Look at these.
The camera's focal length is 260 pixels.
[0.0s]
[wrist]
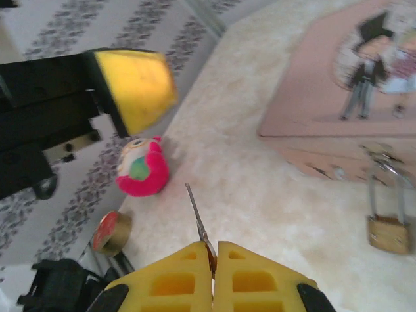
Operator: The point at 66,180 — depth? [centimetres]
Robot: 67 cm
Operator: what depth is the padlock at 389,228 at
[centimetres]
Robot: 20 cm
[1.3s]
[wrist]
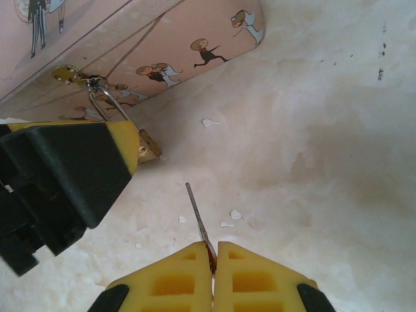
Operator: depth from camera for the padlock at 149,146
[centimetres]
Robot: 21 cm
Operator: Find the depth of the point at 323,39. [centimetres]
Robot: 16 cm
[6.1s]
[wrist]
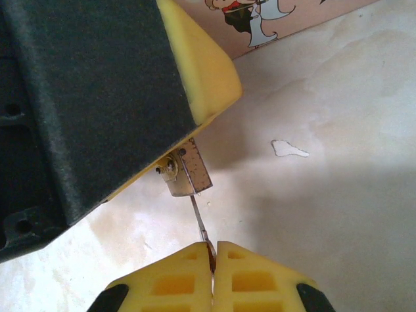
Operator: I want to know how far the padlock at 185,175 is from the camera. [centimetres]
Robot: 9 cm
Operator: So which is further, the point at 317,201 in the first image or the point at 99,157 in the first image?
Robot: the point at 99,157 in the first image
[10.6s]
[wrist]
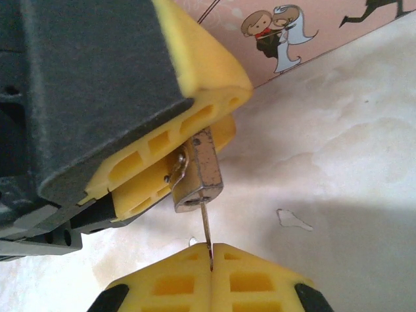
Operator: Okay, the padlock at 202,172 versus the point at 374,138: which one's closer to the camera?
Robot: the padlock at 202,172
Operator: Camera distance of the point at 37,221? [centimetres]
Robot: 6 cm
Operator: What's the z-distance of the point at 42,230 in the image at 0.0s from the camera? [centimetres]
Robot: 65 cm
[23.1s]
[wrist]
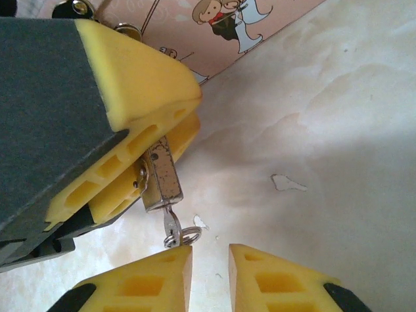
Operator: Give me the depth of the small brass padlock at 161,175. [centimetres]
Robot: 8 cm
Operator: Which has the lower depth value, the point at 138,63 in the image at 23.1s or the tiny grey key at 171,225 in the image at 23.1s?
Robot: the point at 138,63 in the image at 23.1s
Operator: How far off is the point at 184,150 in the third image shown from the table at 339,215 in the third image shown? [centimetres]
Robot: 6 cm
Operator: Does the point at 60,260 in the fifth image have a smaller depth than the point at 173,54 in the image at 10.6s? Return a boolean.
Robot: false
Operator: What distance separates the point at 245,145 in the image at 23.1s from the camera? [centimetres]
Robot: 13 cm
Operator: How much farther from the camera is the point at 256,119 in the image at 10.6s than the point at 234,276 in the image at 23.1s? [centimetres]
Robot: 6 cm
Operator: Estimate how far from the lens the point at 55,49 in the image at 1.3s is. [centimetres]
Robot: 17 cm
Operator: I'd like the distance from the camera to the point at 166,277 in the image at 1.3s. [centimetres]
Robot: 7 cm
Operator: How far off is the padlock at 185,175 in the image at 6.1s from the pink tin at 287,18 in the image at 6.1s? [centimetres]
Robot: 8 cm
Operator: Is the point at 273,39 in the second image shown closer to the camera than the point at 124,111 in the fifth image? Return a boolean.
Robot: false
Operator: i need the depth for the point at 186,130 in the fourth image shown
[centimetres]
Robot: 8 cm
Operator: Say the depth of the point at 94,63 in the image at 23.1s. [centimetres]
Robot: 7 cm
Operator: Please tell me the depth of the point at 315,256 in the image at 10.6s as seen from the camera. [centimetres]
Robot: 10 cm
